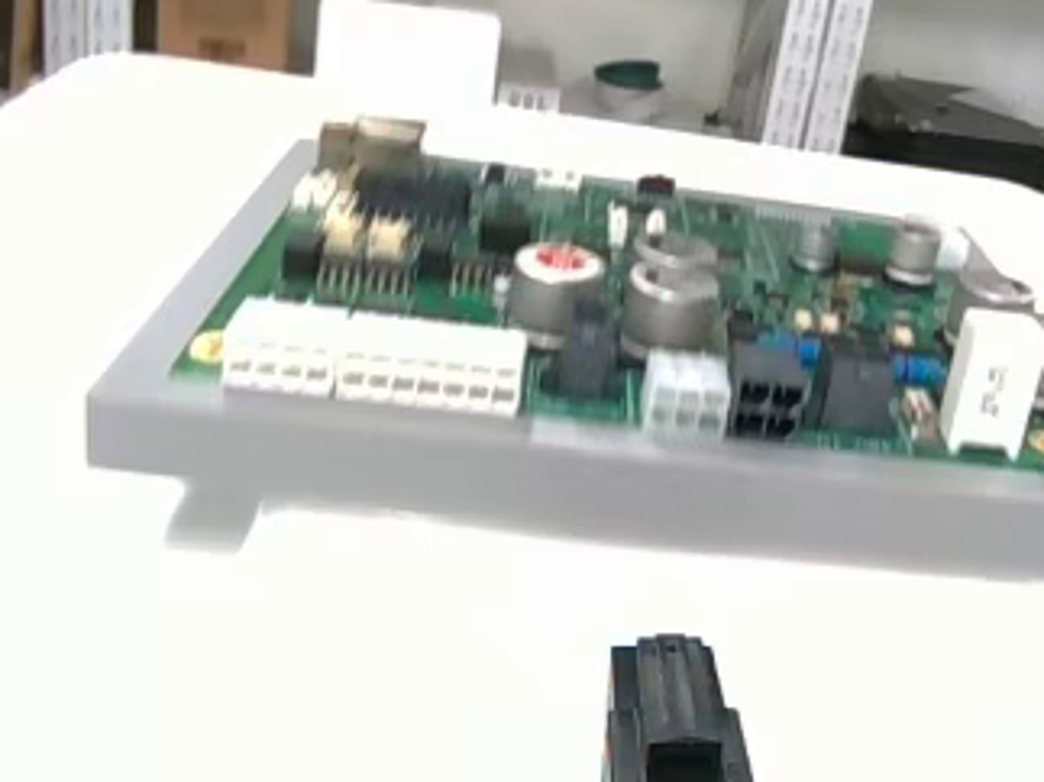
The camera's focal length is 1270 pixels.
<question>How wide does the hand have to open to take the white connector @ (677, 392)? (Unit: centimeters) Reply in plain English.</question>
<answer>I'd say 1.5 cm.</answer>
